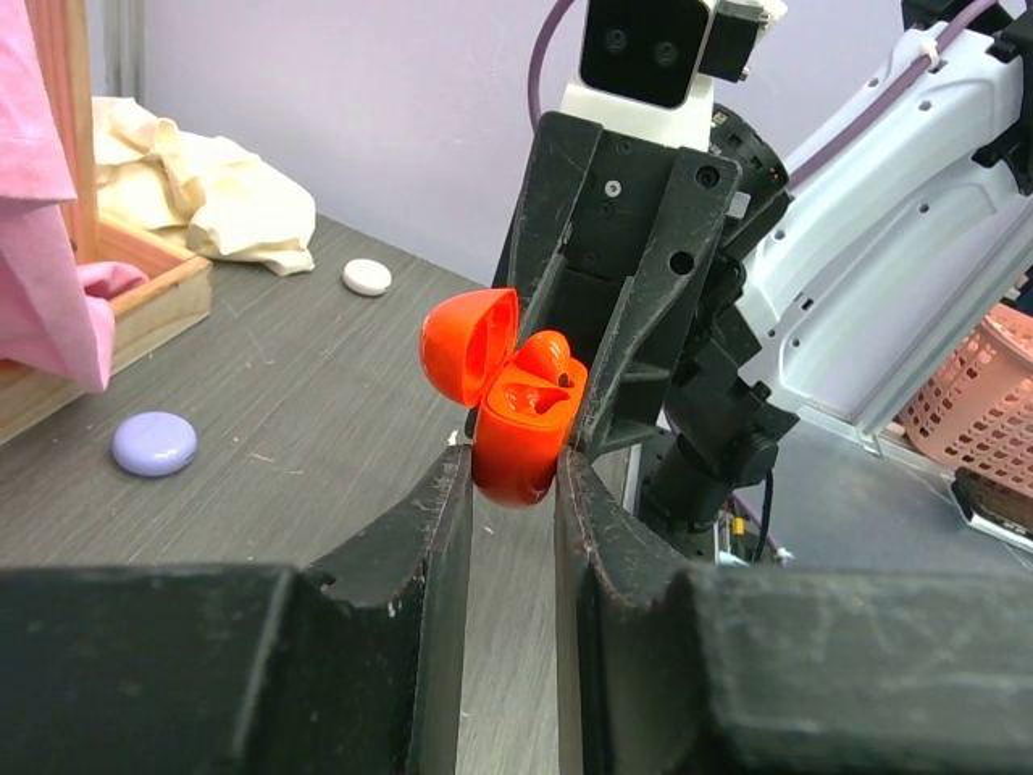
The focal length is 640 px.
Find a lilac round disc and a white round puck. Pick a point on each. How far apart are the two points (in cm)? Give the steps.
Lilac round disc: pixel (155, 443), depth: about 40.4 cm
White round puck: pixel (367, 278), depth: about 65.1 cm
Difference in the image plane: about 16.8 cm
Depth difference = 65.1 - 40.4 = 24.7 cm
Straight-line distance = sqrt(difference in the image plane^2 + depth difference^2) = sqrt(16.8^2 + 24.7^2) = 29.9 cm
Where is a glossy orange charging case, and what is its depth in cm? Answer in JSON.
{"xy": [525, 391], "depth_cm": 14.7}
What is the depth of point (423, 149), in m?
0.74
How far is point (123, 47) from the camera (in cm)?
74.7
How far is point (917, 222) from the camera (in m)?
0.38
